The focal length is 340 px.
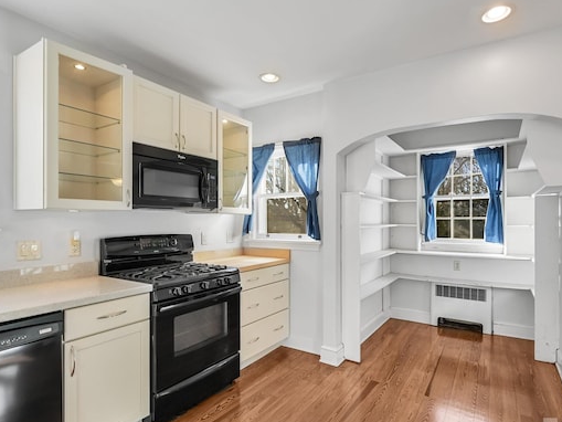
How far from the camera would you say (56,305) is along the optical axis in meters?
1.78

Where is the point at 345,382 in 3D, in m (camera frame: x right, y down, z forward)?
(0.54, 1.43, 2.75)

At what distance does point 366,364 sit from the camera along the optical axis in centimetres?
308

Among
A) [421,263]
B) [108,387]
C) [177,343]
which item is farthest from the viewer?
[421,263]

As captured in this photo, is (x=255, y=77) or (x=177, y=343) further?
(x=255, y=77)

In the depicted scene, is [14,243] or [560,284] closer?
[14,243]

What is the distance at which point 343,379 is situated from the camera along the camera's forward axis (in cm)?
280

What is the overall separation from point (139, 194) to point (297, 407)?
192 centimetres

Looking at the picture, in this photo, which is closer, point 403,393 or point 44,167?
point 44,167

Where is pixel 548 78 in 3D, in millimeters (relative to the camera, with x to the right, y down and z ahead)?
(1832, -904, 2197)

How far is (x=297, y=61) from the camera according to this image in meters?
2.82

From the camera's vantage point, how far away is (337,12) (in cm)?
213

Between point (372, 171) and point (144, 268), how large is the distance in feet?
7.81

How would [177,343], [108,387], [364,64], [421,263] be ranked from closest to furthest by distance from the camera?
[108,387], [177,343], [364,64], [421,263]

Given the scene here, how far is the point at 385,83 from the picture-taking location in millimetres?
2878

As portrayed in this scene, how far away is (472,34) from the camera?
230cm

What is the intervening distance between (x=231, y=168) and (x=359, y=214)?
1.32m

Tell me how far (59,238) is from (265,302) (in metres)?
1.73

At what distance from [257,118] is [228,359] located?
8.41 ft

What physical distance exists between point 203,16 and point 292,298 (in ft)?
8.58

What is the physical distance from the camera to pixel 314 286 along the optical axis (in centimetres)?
339

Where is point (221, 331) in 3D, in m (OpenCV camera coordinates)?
(-0.46, 0.96, 2.68)

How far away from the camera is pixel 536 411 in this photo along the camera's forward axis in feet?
7.31
